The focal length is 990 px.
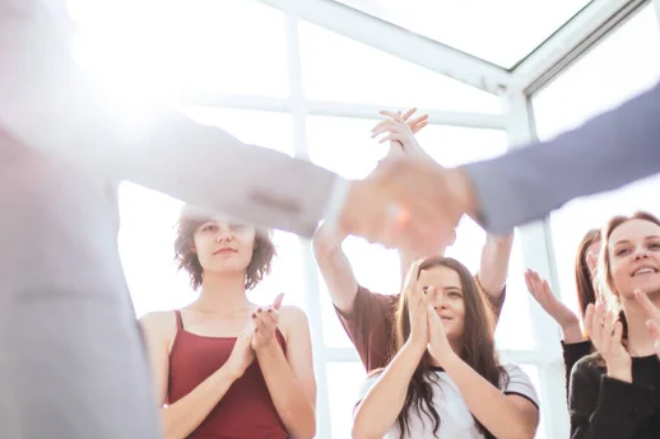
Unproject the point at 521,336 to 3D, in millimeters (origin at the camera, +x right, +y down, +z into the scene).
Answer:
(817, 499, 4220)

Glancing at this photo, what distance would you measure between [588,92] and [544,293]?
166 cm

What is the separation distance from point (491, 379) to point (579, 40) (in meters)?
2.11

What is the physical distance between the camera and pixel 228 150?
95 cm

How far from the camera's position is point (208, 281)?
261cm

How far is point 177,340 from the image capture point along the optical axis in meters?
2.43

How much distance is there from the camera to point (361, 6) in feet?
14.3

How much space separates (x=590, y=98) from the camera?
4144 millimetres

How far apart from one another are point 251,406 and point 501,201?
136 centimetres

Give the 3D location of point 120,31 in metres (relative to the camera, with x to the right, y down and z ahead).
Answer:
(-0.81, -0.73, 3.85)

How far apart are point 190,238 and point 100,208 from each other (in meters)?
1.91

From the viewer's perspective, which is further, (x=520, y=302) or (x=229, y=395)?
(x=520, y=302)

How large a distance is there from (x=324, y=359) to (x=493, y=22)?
1681mm

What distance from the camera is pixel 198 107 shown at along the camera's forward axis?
3.95 meters

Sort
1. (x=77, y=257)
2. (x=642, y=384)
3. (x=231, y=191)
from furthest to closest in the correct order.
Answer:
(x=642, y=384)
(x=231, y=191)
(x=77, y=257)

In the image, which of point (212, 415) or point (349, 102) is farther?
point (349, 102)

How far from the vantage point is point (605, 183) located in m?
1.15

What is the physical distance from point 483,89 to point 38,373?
405cm

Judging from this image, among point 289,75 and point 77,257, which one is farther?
point 289,75

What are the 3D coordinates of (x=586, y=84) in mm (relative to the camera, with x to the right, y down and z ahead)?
(1084, -570, 4184)

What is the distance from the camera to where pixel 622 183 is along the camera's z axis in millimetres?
1170

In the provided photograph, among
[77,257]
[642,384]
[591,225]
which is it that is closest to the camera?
[77,257]

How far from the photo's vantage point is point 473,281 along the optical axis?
2683 millimetres
